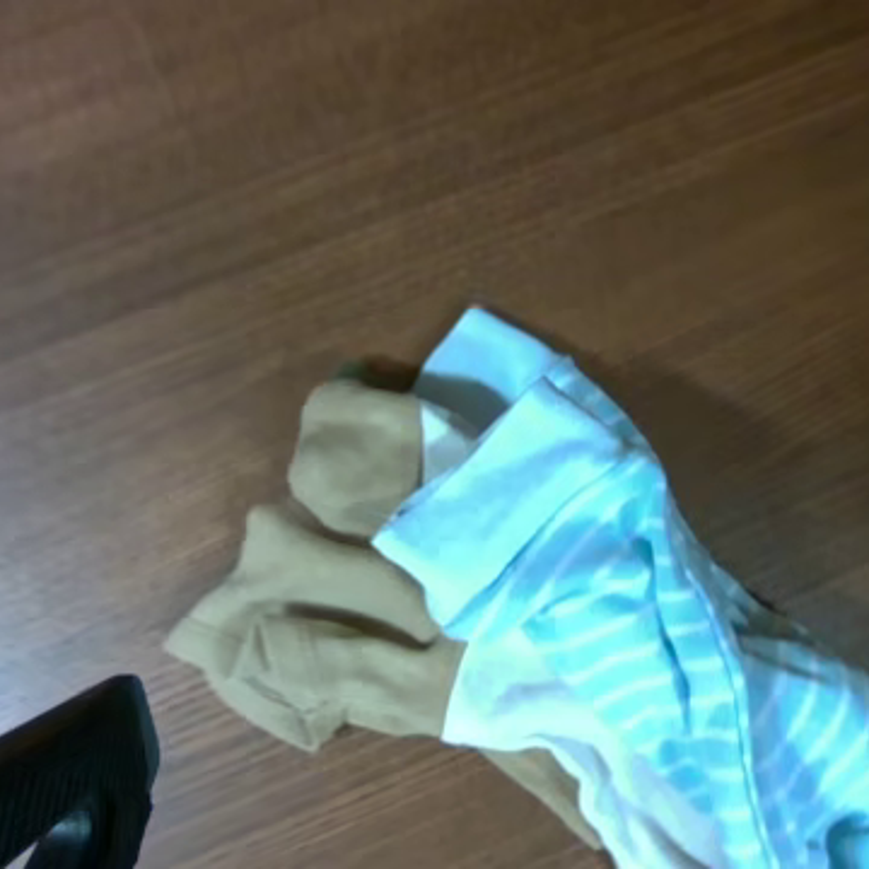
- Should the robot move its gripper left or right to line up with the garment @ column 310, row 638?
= left
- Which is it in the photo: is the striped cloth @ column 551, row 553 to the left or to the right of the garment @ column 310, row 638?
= right
